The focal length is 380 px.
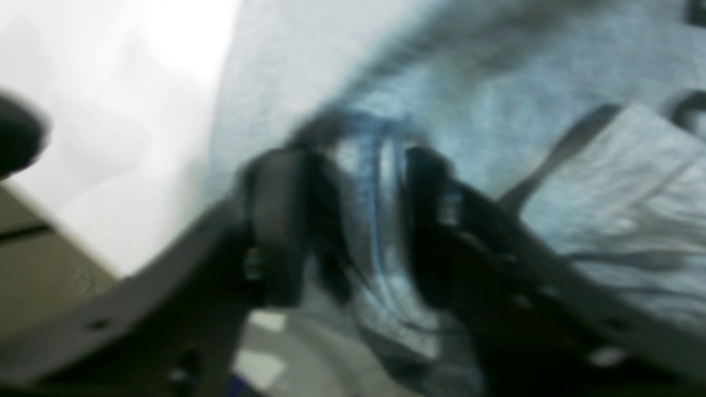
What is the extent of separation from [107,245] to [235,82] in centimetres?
12.0

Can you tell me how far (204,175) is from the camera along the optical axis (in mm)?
182

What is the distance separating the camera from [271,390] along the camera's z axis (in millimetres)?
208

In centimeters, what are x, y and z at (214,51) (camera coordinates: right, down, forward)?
(-5.8, -6.2, 16.3)

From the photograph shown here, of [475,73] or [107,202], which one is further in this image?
[107,202]

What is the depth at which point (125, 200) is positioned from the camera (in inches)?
7.90

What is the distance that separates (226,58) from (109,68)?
6.2 centimetres

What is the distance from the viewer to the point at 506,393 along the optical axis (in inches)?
2.90

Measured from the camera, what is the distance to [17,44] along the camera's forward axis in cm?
19.4

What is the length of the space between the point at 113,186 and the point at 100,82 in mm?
51

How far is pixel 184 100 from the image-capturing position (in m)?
0.174

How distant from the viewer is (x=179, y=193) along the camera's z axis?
0.620 feet

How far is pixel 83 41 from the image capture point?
0.595 feet

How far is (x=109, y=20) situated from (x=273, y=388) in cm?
19.6

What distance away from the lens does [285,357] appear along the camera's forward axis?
19.9 cm

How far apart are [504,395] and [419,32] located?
12.9cm

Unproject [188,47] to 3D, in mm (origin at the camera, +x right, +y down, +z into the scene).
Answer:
(-70, -65, 166)

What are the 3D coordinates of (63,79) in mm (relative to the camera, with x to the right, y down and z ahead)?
(-139, -58, 191)
